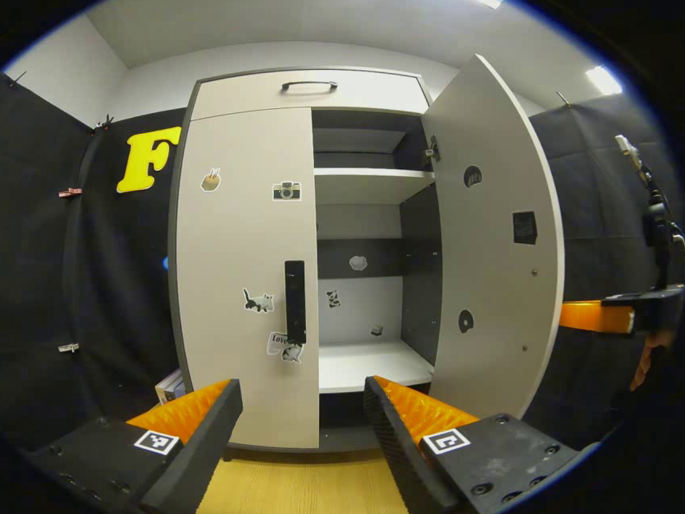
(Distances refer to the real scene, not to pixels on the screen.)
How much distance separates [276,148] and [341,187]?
17.9 cm

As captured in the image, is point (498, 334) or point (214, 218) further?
point (214, 218)

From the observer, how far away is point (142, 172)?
71.4cm

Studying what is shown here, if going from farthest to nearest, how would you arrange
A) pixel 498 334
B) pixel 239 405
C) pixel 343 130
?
pixel 343 130
pixel 498 334
pixel 239 405

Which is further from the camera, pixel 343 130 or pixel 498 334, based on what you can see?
pixel 343 130

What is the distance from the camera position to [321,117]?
0.477m

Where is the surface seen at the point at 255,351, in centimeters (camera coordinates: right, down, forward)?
(-14.9, 19.2, 40.7)

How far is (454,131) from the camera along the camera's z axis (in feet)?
1.154

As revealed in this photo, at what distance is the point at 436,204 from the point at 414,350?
1.391 ft

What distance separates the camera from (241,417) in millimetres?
400

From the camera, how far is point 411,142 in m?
0.549

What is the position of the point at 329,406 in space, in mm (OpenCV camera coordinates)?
(-19, 475, 610)

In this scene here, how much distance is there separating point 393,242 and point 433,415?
2.235 feet

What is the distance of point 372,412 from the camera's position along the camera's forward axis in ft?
0.396

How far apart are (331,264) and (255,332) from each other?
360 millimetres

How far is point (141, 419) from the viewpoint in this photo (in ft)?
0.211

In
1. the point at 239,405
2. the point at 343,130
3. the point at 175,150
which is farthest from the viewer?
the point at 175,150

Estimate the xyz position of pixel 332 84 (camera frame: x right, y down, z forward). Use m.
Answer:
(-0.002, -0.418, 0.433)

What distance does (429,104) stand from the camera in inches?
18.09

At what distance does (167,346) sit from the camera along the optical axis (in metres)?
0.738

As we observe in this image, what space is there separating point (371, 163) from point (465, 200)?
0.443 m

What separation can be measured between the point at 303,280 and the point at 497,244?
0.287m

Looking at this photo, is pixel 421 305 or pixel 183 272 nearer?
pixel 183 272
